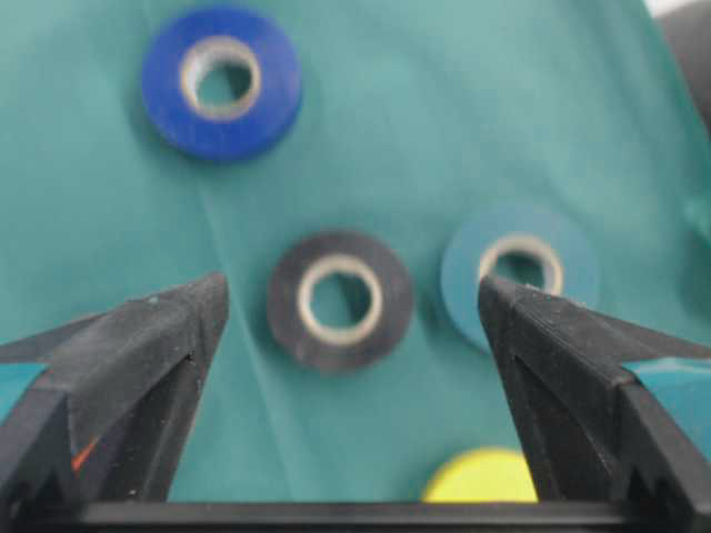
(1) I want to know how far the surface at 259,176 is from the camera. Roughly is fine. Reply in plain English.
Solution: The surface at 259,176 is at a depth of 34 centimeters.
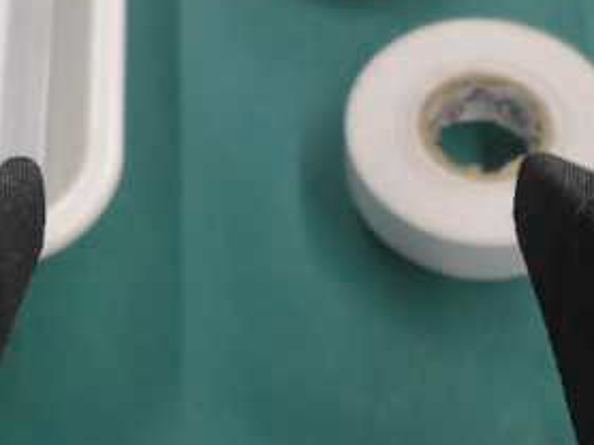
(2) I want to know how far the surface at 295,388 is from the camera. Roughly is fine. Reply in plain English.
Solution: The surface at 295,388 is at a depth of 35 centimeters.
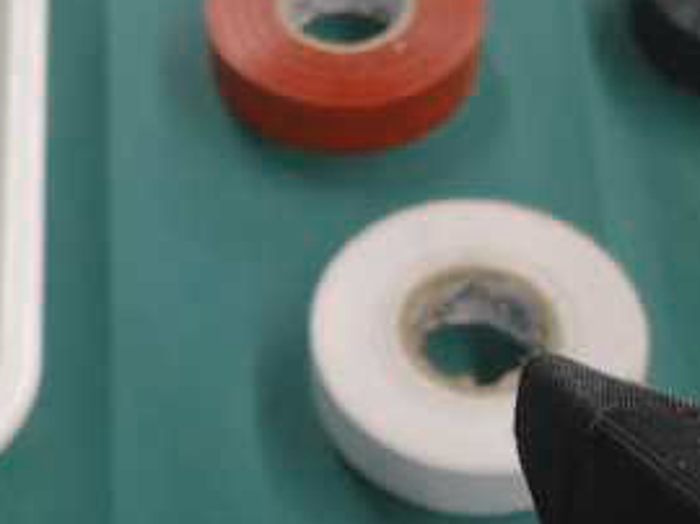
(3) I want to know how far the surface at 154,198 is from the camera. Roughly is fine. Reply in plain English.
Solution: The surface at 154,198 is at a depth of 42 centimeters.
